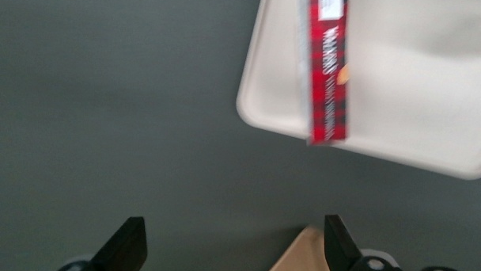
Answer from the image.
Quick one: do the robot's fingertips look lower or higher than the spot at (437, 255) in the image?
Higher.
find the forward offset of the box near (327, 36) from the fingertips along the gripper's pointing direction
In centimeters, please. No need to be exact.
15
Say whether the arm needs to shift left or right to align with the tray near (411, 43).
right
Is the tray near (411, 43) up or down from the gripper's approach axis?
up
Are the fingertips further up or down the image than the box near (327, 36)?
Down.
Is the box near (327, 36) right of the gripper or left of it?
right
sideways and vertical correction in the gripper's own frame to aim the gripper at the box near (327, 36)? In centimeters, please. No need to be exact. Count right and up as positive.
[8, 11]
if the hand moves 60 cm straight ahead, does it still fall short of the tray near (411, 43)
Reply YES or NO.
NO.
